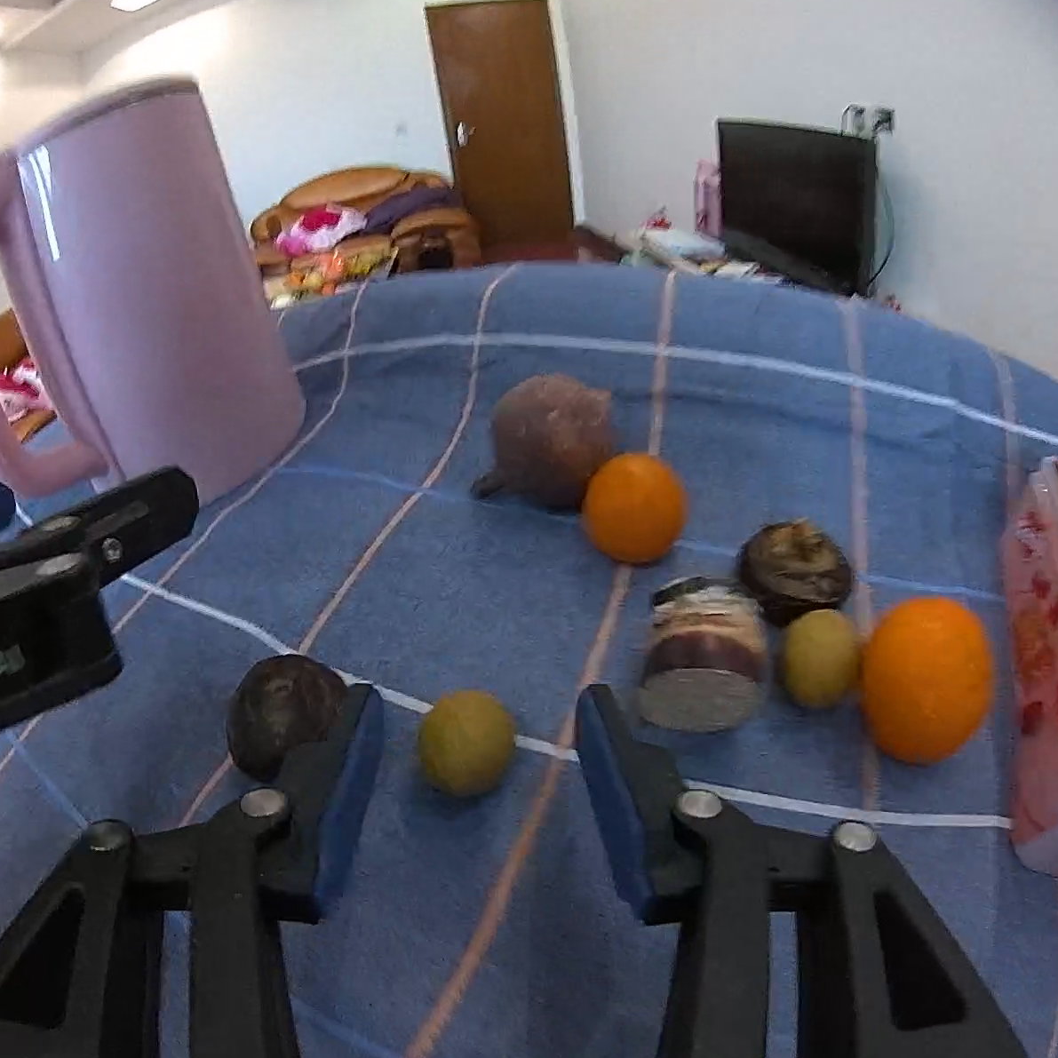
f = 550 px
If a robot sorting these two by position mixed up its rule and ordered them right-to-left instead of left-to-right, which comes first, the orange located at (634,504) or the yellow-green fruit located at (466,732)?

the orange

Moving from the yellow-green fruit located at (466,732) to the orange located at (634,504), does the horizontal pixel coordinate increase?

yes

